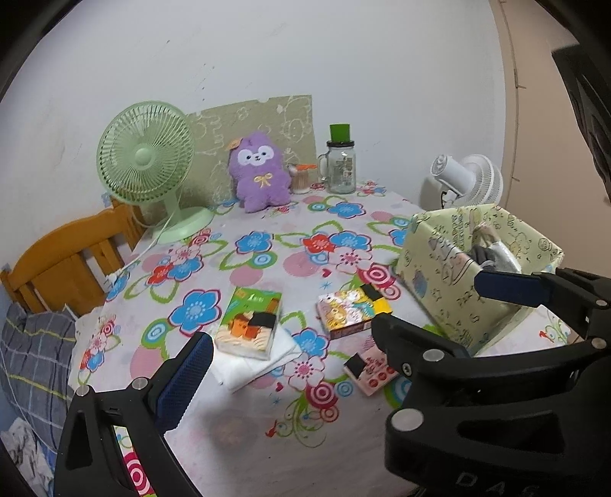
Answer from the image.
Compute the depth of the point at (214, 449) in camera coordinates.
15.1 cm

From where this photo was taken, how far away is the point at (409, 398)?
5.3 cm

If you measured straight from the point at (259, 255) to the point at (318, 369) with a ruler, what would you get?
23.2 cm

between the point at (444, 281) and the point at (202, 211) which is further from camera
The point at (202, 211)

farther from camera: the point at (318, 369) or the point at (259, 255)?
The point at (259, 255)

